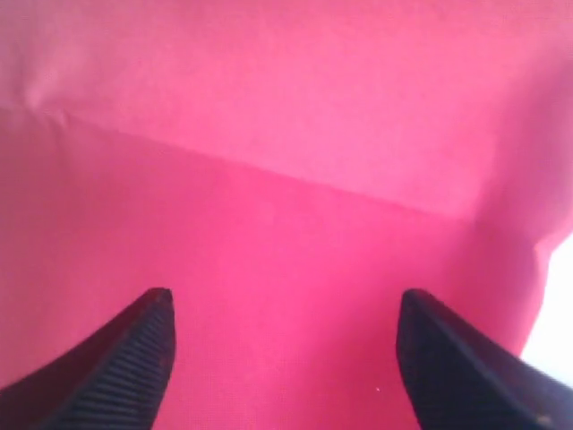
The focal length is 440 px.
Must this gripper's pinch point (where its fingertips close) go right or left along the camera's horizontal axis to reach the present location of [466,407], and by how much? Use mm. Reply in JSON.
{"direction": "right", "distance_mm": 32}

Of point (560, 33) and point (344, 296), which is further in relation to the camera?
point (344, 296)

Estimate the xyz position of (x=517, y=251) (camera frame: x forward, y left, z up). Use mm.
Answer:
(174, -91, -21)

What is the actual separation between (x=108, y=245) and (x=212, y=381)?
7.7 cm

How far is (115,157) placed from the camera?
18.5 centimetres

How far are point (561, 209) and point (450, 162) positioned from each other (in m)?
0.044

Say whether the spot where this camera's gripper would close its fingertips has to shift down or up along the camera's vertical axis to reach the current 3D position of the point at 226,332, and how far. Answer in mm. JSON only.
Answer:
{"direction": "down", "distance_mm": 26}

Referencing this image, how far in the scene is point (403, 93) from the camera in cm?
16.5

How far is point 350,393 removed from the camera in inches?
7.59

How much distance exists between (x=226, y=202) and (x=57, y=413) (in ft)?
0.403

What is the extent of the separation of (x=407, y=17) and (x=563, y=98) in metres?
0.063

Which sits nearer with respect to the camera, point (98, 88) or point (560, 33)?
point (560, 33)

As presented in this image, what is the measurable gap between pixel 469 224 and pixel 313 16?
9.9cm

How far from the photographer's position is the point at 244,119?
17.4 centimetres

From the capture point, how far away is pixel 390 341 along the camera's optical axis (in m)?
0.185

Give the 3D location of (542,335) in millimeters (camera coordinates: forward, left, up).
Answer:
(180, -104, -56)

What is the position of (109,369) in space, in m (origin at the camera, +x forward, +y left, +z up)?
(0.079, 0.031, -0.031)

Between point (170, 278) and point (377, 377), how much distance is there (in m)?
0.099

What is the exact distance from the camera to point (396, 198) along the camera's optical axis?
17.4cm

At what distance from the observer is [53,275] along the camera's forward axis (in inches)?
7.91

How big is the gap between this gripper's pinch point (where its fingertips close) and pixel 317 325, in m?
0.073

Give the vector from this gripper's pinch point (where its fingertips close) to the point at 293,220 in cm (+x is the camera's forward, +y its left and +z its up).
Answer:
(6.1, -0.2, 2.4)

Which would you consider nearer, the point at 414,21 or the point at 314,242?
the point at 414,21

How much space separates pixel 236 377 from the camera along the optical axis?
0.199 m

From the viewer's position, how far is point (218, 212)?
18.4 cm
